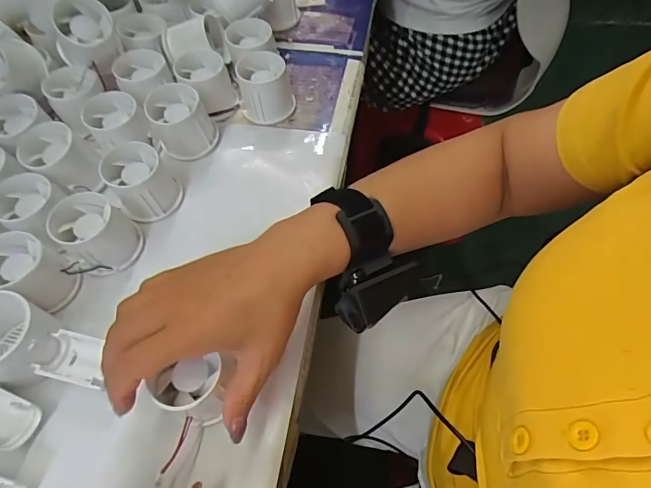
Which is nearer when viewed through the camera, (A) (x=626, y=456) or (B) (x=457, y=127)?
(A) (x=626, y=456)

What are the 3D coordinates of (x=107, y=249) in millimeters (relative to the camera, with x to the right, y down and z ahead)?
(-180, 6, 360)

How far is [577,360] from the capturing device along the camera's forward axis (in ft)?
0.617

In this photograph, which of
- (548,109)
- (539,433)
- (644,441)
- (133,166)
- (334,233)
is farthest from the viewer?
(133,166)

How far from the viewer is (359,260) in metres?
0.294

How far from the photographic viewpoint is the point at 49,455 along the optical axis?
1.016 ft

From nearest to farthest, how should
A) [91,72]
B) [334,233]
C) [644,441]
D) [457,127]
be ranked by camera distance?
1. [644,441]
2. [334,233]
3. [91,72]
4. [457,127]

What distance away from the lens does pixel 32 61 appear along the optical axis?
441 mm

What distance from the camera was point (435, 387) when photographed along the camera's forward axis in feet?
1.428

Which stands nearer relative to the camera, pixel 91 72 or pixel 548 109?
pixel 548 109

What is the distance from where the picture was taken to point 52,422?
0.322 m

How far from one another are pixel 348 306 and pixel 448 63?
24.26 inches

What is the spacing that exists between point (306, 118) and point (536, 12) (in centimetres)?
51.0

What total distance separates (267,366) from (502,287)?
35.3cm

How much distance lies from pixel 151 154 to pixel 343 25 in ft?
1.000

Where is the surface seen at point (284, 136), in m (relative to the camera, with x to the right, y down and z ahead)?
(-0.043, -0.114, 0.458)

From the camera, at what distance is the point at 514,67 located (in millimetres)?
811

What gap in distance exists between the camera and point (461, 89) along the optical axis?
81.1cm

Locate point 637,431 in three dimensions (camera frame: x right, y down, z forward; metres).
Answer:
(0.124, 0.075, 0.157)

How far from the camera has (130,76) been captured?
46.0 cm

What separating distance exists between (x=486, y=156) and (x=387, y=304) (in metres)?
0.137

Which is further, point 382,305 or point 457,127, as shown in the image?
point 457,127

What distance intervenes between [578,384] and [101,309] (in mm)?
354
